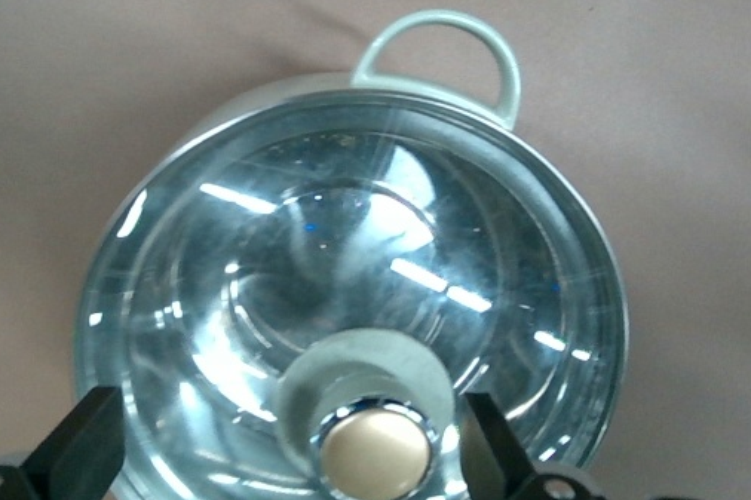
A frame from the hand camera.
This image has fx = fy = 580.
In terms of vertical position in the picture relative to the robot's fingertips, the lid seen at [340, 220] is further up.
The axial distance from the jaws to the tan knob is 21 millimeters.
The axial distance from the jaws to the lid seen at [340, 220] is 165 millimeters.
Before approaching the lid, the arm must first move 16 millimeters right and 39 millimeters up.
